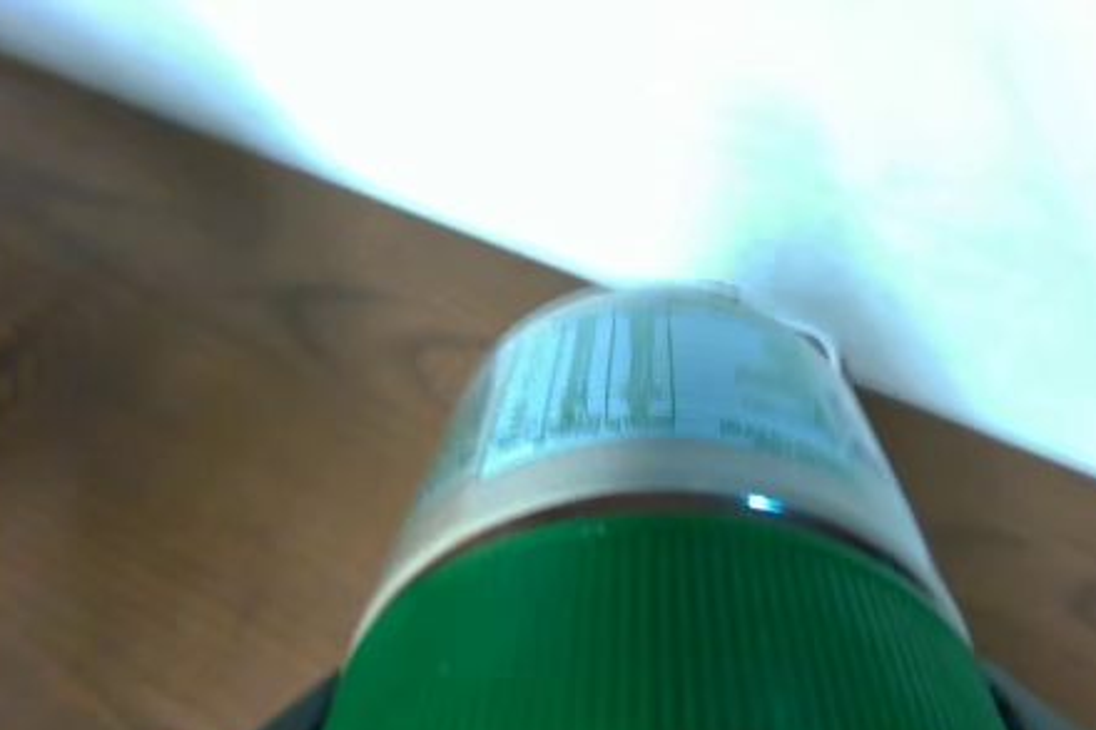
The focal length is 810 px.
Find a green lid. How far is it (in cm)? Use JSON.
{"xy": [663, 706], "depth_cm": 5.4}
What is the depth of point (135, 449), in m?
0.452
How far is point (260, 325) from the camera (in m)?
0.498
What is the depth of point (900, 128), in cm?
38.0
